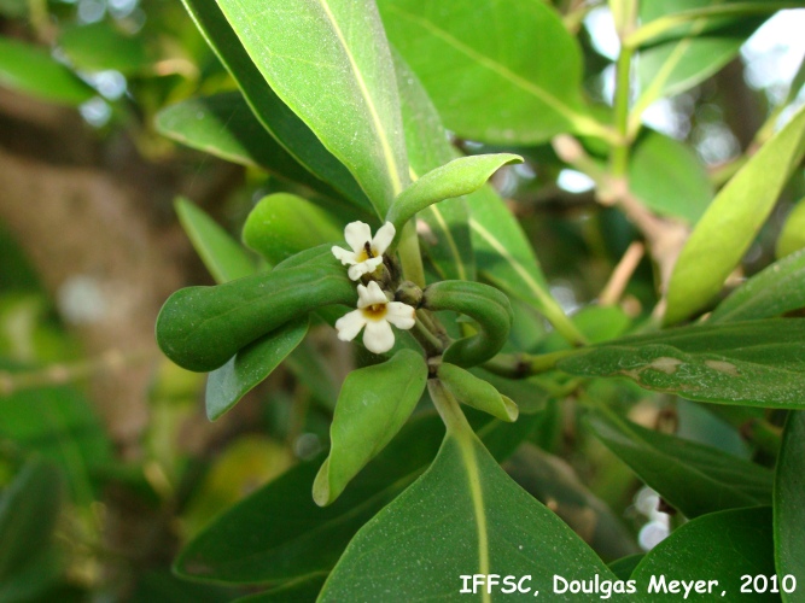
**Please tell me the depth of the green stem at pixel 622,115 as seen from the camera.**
159 millimetres

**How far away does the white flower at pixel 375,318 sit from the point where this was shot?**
93 millimetres

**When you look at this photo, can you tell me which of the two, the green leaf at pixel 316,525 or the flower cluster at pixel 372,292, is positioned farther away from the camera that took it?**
The green leaf

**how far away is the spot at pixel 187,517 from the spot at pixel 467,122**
106 millimetres

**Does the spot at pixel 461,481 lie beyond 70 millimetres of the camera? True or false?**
True

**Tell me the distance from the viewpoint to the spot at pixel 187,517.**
216 millimetres

